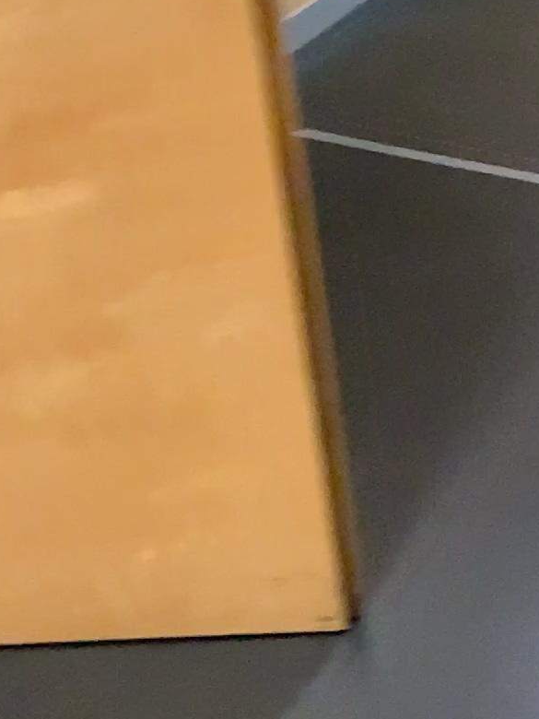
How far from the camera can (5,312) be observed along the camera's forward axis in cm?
151

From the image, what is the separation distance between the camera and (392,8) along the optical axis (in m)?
3.20

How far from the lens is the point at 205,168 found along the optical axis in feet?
4.55

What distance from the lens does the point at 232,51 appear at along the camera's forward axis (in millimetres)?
1307

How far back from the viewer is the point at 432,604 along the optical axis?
70.4 inches

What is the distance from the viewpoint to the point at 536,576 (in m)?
1.80

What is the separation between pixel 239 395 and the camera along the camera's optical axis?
1.55 m

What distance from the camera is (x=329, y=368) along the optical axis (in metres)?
2.16

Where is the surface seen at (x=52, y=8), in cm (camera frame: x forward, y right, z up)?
(130, -19, 30)

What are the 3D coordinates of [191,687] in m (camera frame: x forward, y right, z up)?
(1.74, -0.09, -0.39)

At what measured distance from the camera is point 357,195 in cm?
256
